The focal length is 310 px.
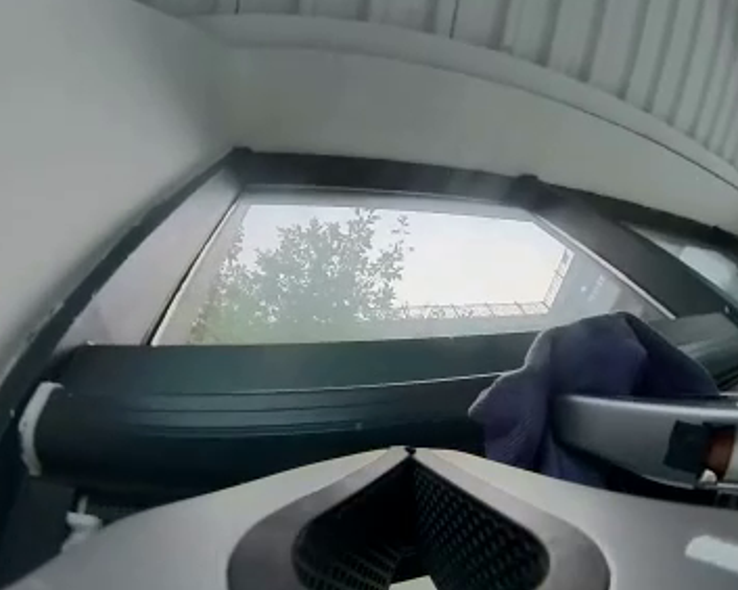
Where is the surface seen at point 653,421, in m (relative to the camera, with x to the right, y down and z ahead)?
(0.113, 0.051, 0.092)

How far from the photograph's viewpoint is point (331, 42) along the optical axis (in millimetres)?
753

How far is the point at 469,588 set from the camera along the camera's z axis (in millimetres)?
67

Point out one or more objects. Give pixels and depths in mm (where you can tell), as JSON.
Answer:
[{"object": "cloth", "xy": [592, 371], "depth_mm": 131}, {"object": "bar", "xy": [256, 400]}]

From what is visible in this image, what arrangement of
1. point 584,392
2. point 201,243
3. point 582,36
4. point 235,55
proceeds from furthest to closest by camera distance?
1. point 582,36
2. point 235,55
3. point 201,243
4. point 584,392

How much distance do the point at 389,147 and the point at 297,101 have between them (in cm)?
29.3

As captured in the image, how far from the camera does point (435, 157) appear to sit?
92.0 cm

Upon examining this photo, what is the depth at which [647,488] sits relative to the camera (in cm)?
9.9

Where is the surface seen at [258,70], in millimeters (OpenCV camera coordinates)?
(-309, -602, 738)

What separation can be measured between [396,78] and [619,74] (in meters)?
1.104

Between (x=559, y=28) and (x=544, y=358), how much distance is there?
57.45 inches

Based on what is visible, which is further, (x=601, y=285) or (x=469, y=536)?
(x=601, y=285)

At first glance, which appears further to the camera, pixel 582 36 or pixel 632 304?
pixel 582 36

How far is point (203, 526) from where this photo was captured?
59 millimetres

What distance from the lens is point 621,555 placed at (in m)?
0.039

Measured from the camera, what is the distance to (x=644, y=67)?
0.958 meters

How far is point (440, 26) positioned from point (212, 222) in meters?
1.006

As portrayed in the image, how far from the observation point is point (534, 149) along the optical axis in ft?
3.089
